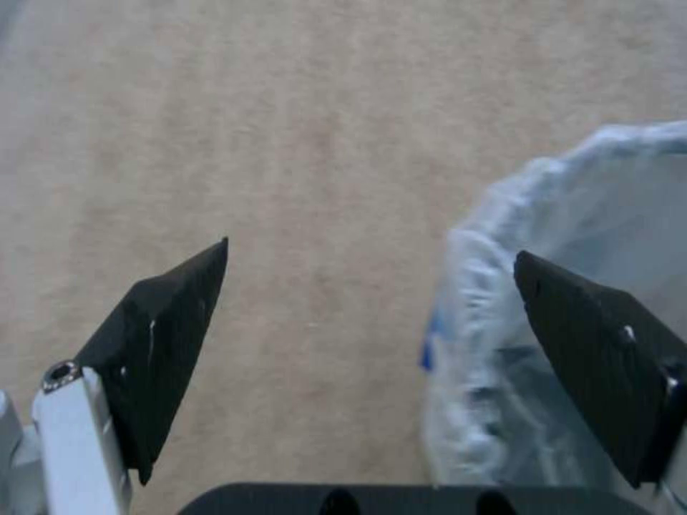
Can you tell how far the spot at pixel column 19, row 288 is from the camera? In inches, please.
The camera's distance to the spot at pixel column 19, row 288 comes out to 18.5 inches.
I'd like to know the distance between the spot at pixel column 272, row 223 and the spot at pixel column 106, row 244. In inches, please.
The distance from the spot at pixel column 272, row 223 to the spot at pixel column 106, row 244 is 9.4 inches.
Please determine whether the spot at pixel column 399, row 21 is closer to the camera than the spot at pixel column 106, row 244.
no
